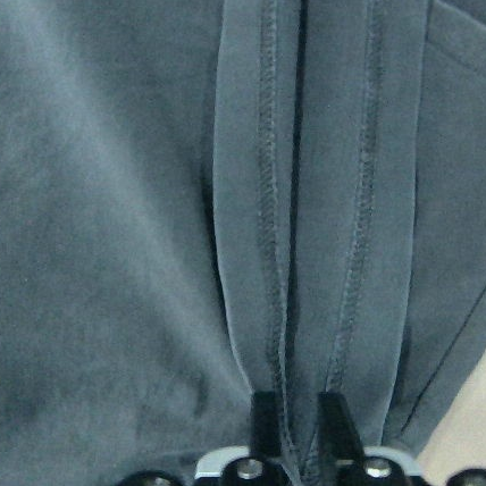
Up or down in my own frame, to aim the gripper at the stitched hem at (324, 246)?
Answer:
up
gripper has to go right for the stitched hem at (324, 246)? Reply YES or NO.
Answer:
YES
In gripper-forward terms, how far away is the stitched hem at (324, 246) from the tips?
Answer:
51 millimetres
